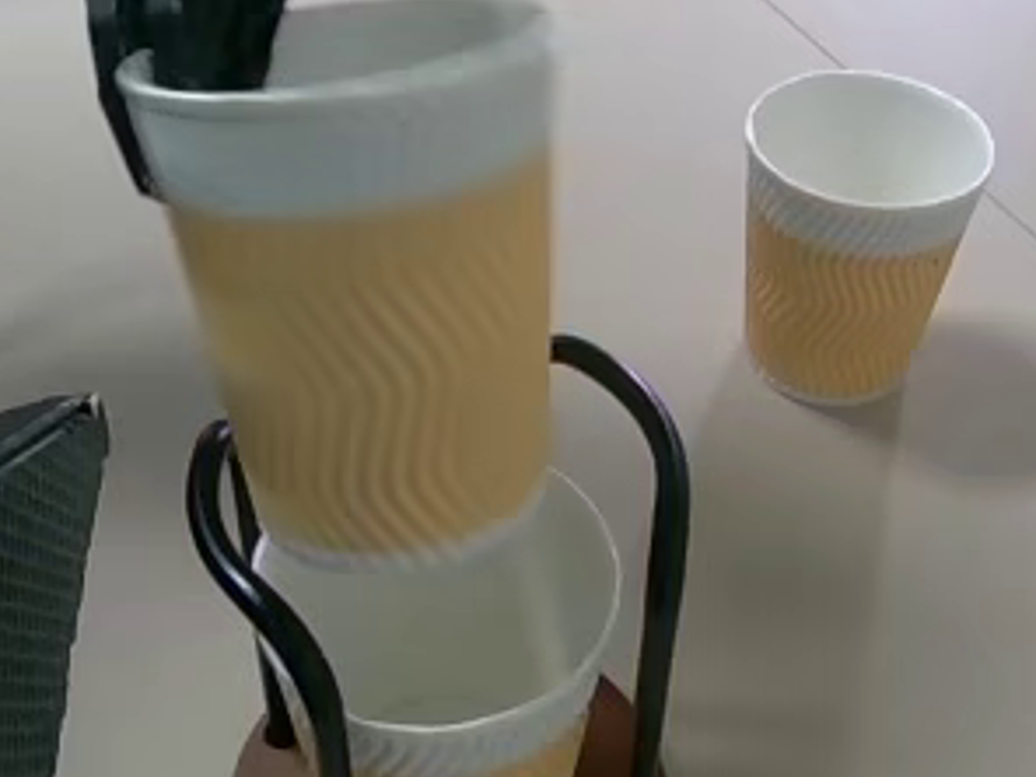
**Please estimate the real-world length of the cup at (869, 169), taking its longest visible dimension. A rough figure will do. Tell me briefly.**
Roughly 10 centimetres at its longest.

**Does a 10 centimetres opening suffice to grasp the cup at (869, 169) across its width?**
yes

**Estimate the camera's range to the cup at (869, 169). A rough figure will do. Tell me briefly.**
Around 43 centimetres.

